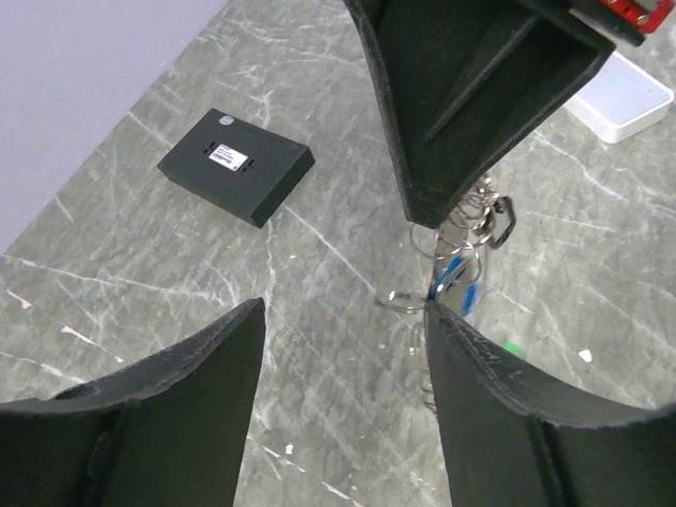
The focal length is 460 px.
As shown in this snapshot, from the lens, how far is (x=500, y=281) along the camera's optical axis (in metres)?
0.386

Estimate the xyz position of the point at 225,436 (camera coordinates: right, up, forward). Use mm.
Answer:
(-27, -44, 109)

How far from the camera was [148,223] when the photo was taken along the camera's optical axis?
53.4 cm

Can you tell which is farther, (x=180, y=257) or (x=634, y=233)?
(x=180, y=257)

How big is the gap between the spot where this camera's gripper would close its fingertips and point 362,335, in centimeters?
25.4

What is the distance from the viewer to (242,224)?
1.626 ft

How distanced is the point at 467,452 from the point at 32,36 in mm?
646

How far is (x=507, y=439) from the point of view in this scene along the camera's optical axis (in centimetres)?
6.8

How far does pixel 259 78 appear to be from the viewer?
2.017 feet

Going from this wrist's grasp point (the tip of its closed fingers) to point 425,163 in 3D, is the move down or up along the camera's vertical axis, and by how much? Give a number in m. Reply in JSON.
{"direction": "up", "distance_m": 0.048}

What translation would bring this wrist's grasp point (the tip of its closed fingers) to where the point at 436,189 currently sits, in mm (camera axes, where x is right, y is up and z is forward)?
(31, 40, 3)

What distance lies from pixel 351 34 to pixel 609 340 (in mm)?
491

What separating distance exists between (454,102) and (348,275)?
0.309 meters

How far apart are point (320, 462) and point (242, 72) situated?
1.667 ft

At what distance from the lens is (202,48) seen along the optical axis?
685mm

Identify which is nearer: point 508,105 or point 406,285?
point 508,105

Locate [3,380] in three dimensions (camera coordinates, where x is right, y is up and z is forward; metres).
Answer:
(-0.339, -0.129, 0.478)

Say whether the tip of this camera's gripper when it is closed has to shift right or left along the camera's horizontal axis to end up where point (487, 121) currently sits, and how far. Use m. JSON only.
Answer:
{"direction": "right", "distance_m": 0.043}

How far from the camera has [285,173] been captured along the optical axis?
1.580ft

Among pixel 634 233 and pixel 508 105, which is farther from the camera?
pixel 634 233

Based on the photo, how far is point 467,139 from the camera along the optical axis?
0.463ft

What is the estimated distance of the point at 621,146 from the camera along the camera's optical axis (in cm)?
41.9

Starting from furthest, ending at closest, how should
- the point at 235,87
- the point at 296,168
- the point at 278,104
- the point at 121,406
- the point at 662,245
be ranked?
1. the point at 235,87
2. the point at 278,104
3. the point at 296,168
4. the point at 662,245
5. the point at 121,406

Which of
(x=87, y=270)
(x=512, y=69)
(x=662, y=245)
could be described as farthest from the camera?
(x=87, y=270)

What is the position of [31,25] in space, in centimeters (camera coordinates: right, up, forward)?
(-34.5, 25.6, 53.0)

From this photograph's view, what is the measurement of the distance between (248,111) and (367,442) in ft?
1.389
